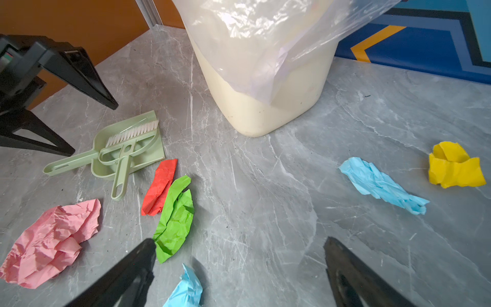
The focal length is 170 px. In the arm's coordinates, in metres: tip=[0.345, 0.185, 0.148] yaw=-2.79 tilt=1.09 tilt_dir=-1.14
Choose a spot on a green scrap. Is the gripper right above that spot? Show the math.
Green scrap: at (175, 220)
Where the gripper would land: (255, 264)
Gap right in the picture ≈ -0.103 m
Gap up in the picture ≈ 0.047 m
Picture right, in the arm's axes = (cos(yaw), sin(yaw)) = (cos(-2.79), sin(-2.79)) = (-0.939, -0.344)
Picture up, in the arm's axes = (-sin(yaw), cos(yaw)) = (0.344, -0.939)
Move = gap right * picture right + gap up * picture up = -0.103 * (-0.939, -0.344) + 0.047 * (0.344, -0.939) = (0.113, -0.009) m
New position = tip + move = (0.345, 0.185) + (0.113, -0.009) = (0.458, 0.176) m
Distance to move = sqrt(0.113^2 + (-0.009)^2) = 0.113 m
Lined up (within 0.02 m)? 0.113 >= 0.02, so no
